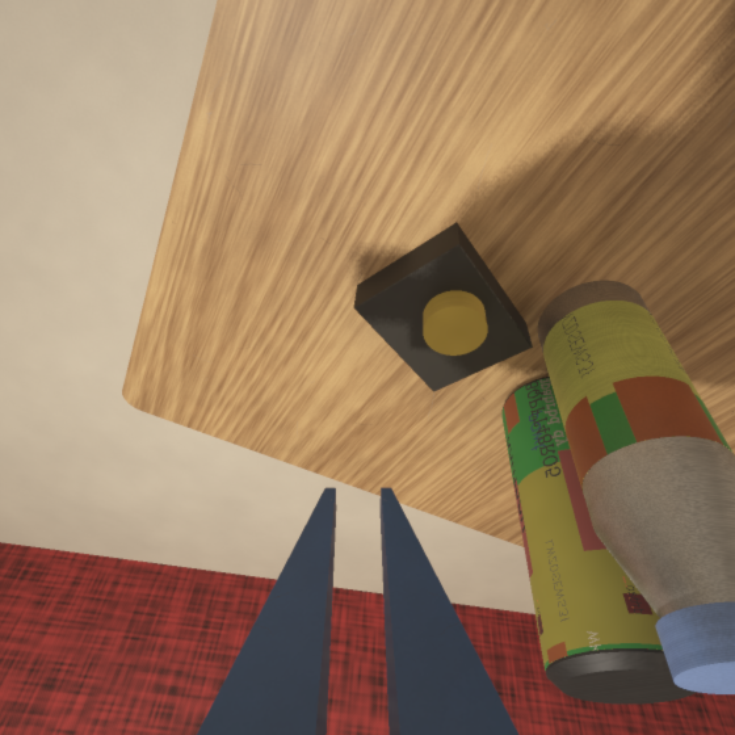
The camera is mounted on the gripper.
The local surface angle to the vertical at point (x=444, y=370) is 90°.
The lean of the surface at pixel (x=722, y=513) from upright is 20°.
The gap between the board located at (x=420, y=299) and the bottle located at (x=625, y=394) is 5 mm.
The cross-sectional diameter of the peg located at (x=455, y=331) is 26 mm.
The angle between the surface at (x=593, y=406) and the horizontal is 90°.
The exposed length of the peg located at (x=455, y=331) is 11 mm.
